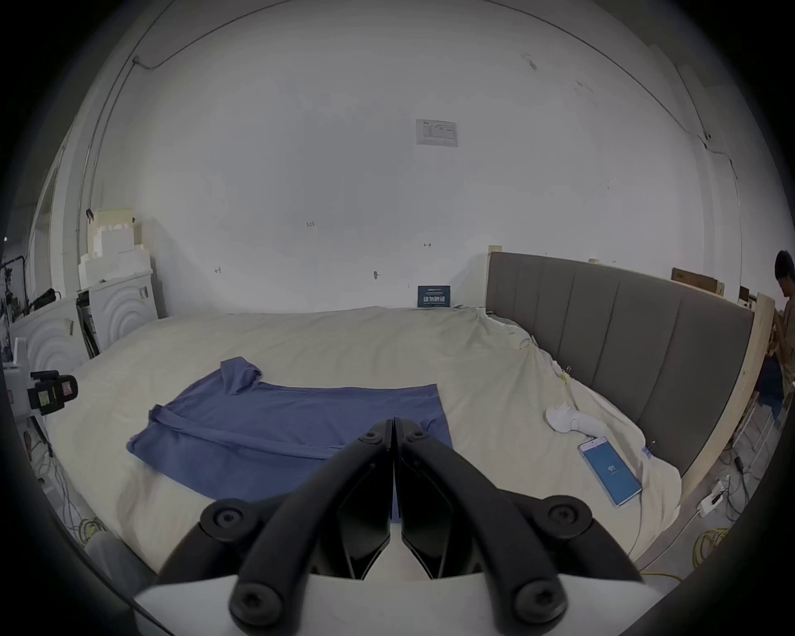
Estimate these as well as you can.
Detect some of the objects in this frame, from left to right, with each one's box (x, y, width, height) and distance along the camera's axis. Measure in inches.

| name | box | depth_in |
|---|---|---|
| blue shirt | [127, 357, 325, 144] | 13.7 |
| dark blue box | [417, 285, 33, 23] | 49.6 |

